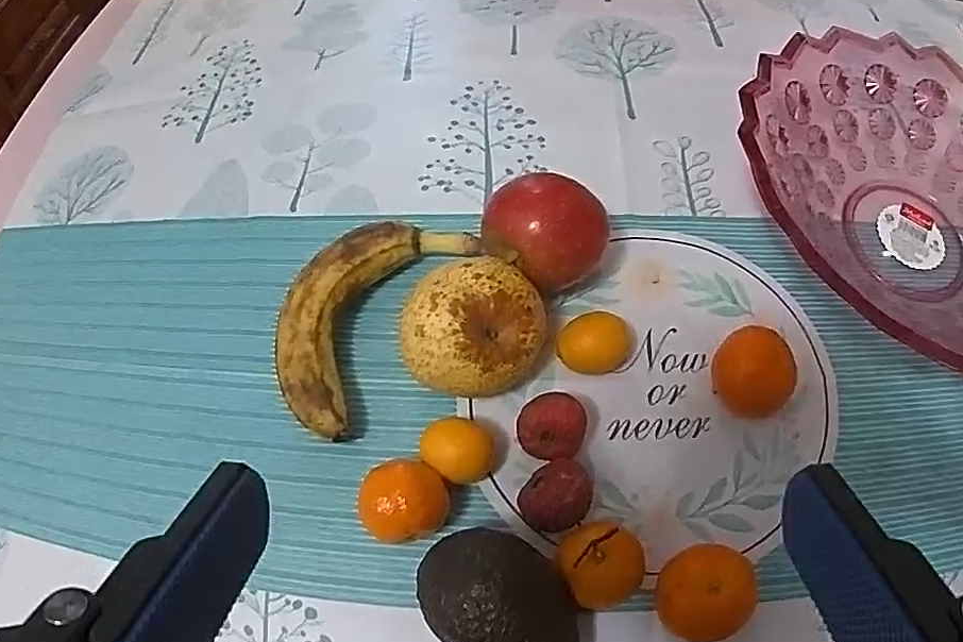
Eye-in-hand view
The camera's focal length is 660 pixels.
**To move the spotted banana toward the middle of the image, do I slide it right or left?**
right

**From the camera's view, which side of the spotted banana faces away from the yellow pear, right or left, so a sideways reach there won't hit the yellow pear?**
left

